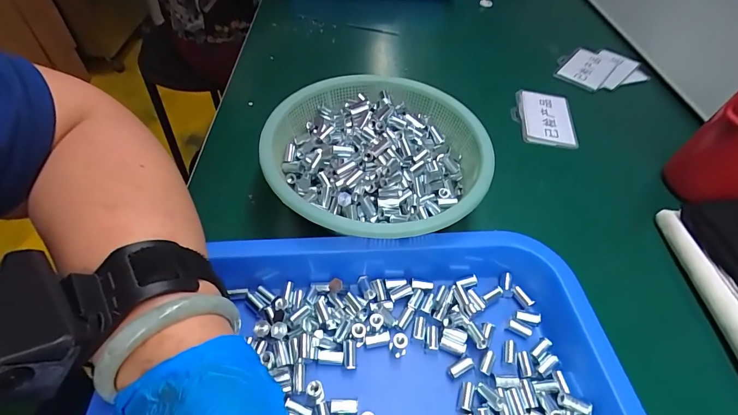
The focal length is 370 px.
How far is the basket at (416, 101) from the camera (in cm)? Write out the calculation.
Opposite edges: (258, 156), (495, 156)
Actual span ~ 20.7 cm
Span in the image = 495 - 258 = 237 px
Distance = focal length * actual span / span in the image = 370 * 20.7 / 237 = 32.3 cm
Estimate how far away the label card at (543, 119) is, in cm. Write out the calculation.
Opposite edges: (516, 117), (571, 117)
Actual span ~ 6.6 cm
Span in the image = 571 - 516 = 55 px
Distance = focal length * actual span / span in the image = 370 * 6.6 / 55 = 44.4 cm
